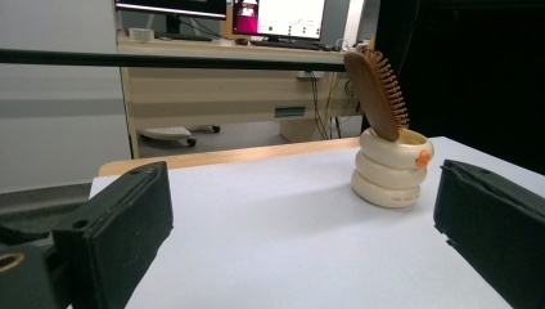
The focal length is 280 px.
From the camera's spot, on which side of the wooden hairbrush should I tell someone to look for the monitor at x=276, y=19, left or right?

left

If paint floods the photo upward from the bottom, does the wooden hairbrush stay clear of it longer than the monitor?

no

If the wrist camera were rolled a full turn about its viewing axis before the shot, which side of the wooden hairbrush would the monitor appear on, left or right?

left

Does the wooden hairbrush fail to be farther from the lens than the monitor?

yes

